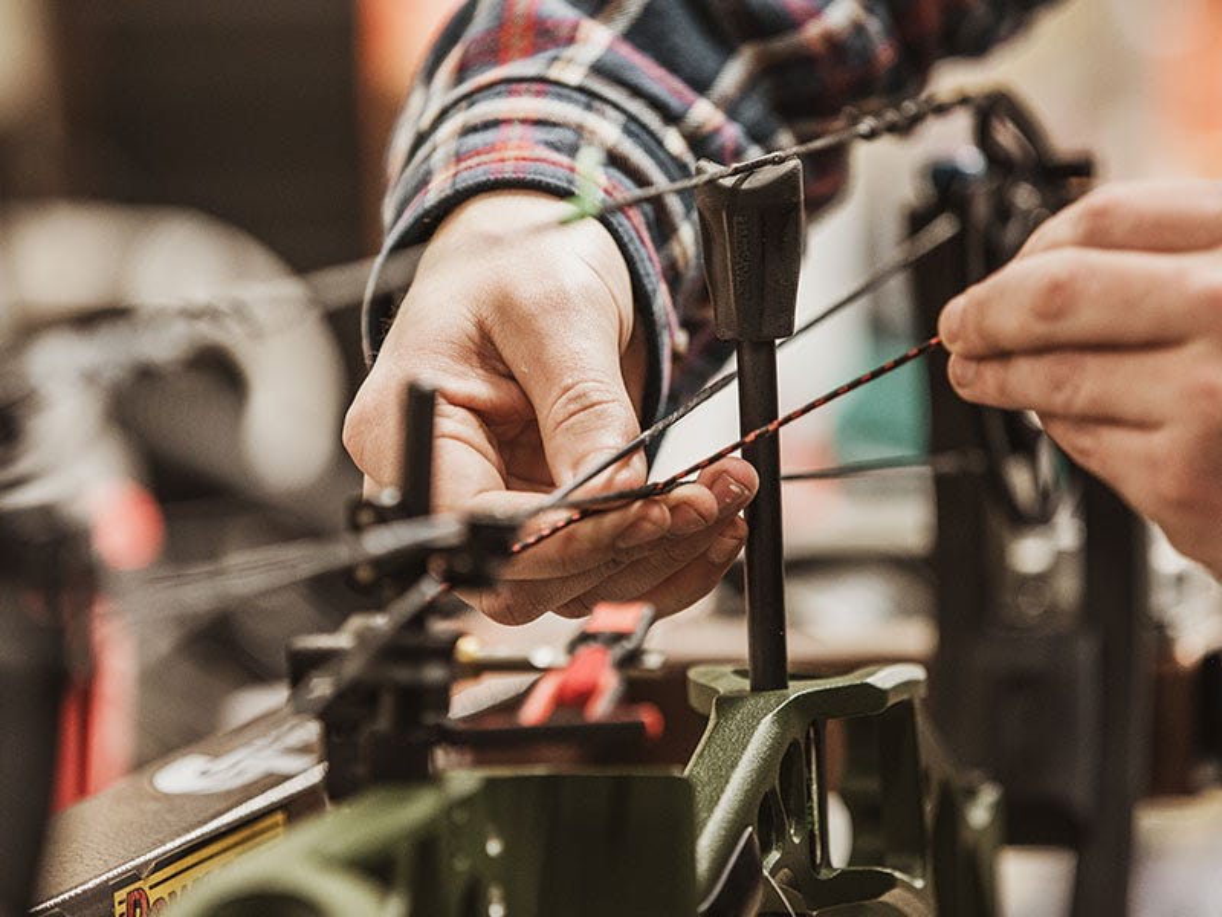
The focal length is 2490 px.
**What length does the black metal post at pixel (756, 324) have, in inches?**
roughly 6.3 inches

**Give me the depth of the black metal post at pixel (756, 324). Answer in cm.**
roughly 77.6 centimeters

